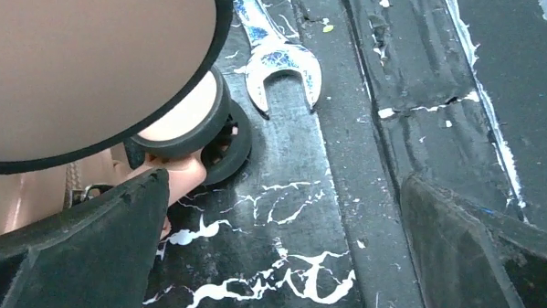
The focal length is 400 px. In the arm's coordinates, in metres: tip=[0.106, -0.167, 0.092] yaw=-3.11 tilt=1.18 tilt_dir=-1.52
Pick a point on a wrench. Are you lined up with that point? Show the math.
Wrench: pixel (281, 57)
Going straight down, the gripper lands at: (291, 204)
Gap right in the image ≈ -0.006 m
Gap up in the image ≈ 0.089 m
Image right, in the arm's axes = (cos(yaw), sin(yaw)) = (cos(-3.11), sin(-3.11)) = (-1.000, -0.032)
Image up, in the arm's axes = (-sin(yaw), cos(yaw)) = (0.032, -1.000)
Move = gap right * image right + gap up * image up = -0.006 * (-1.000, -0.032) + 0.089 * (0.032, -1.000) = (0.009, -0.089) m
Goal = tip + move = (0.106, -0.167) + (0.009, -0.089) = (0.115, -0.256) m
Length of the move = sqrt(0.009^2 + (-0.089)^2) = 0.089 m
Lined up (within 0.02 m)? 0.089 >= 0.02, so no
